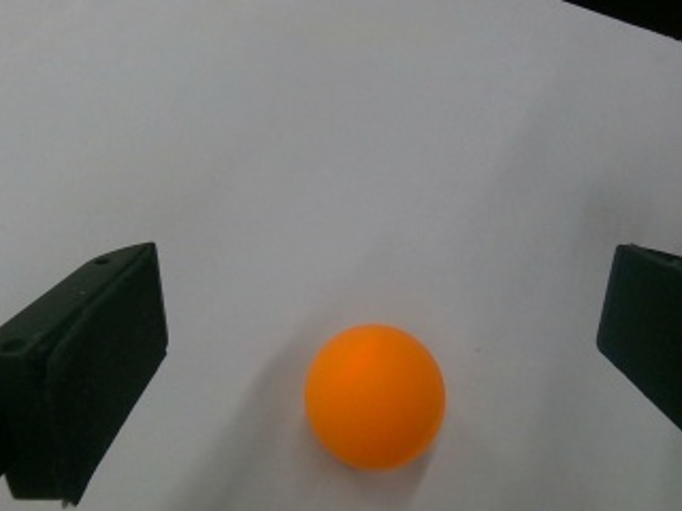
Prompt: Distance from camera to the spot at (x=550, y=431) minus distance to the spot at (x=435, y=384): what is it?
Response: about 29 millimetres

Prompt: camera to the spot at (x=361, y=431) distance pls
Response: about 120 millimetres

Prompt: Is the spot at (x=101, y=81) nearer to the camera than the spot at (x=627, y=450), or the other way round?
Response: the spot at (x=627, y=450)

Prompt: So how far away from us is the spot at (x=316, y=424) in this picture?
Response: about 127 millimetres

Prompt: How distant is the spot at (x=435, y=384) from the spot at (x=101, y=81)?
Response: about 211 millimetres

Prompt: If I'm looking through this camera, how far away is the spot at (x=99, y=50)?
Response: about 236 millimetres

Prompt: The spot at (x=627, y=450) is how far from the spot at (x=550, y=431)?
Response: about 26 millimetres

